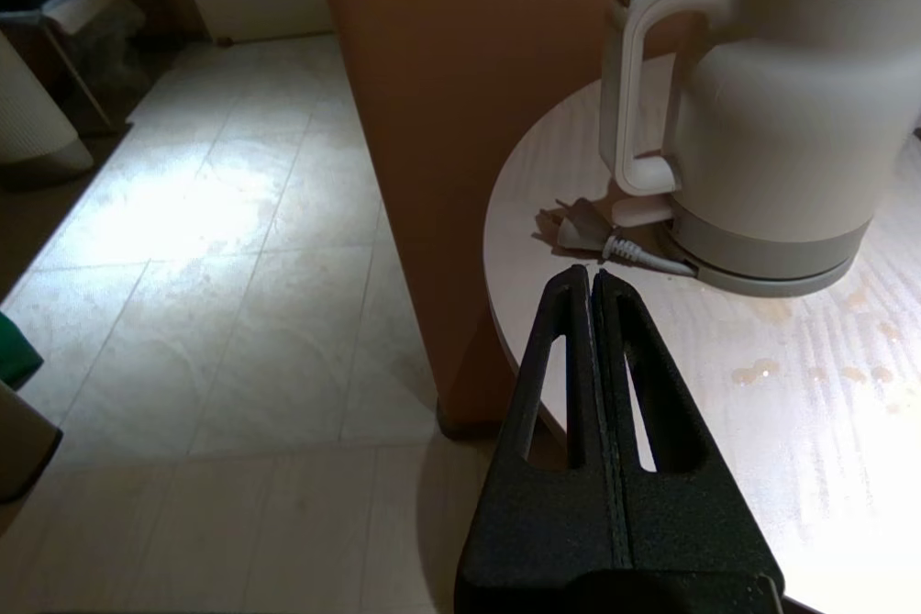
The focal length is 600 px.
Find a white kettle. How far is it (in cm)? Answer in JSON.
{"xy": [806, 60], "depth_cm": 30.6}
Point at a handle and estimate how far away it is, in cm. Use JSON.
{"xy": [631, 168], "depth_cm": 37.7}
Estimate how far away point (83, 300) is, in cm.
161.2
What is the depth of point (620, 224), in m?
0.42
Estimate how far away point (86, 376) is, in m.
1.43
